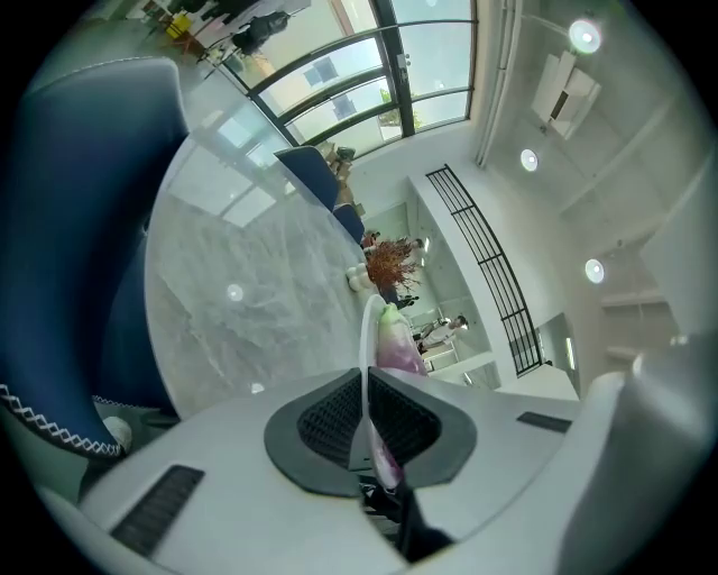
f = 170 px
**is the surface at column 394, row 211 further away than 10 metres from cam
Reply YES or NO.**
NO.

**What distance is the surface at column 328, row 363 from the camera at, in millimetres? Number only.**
325

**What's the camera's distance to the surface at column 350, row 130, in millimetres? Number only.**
3045

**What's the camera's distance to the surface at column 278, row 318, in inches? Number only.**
9.8

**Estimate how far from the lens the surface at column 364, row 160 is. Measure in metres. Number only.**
3.724

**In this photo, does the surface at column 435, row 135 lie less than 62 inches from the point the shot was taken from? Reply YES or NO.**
NO.

